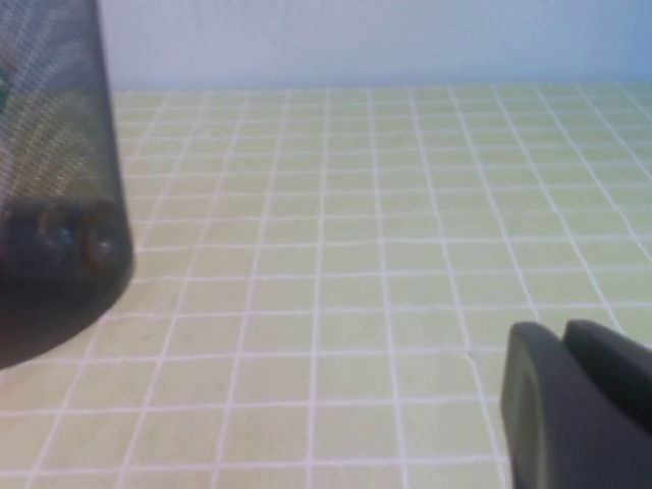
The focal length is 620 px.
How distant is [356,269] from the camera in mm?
468

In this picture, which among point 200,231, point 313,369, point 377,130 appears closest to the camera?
point 313,369

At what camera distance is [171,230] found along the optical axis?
1.724 ft

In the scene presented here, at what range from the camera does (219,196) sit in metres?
0.57

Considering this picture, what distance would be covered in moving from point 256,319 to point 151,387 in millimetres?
84

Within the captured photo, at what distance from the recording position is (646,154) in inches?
23.11

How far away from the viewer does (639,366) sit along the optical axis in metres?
0.10

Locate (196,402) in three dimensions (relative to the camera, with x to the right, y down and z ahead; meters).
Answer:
(-0.076, 0.087, 0.371)

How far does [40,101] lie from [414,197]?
0.31m

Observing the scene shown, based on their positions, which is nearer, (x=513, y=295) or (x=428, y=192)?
(x=513, y=295)

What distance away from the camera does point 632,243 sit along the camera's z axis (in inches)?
18.69

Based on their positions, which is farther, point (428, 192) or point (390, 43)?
point (390, 43)

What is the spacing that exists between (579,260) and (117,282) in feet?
1.11

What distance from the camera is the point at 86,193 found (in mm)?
398

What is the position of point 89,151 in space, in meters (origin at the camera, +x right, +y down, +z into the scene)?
(-0.147, -0.067, 0.390)

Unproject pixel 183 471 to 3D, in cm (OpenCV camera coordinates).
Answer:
(-7.5, 11.4, 33.3)

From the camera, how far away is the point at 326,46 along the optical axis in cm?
72.9

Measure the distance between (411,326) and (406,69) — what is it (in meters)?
0.42

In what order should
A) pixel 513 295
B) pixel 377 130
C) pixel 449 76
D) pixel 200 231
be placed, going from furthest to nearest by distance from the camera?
1. pixel 449 76
2. pixel 377 130
3. pixel 200 231
4. pixel 513 295

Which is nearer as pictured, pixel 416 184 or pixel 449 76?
pixel 416 184

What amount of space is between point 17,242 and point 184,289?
12.2 centimetres

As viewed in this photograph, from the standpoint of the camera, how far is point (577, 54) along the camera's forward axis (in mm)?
718

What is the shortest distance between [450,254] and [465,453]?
18.3 cm
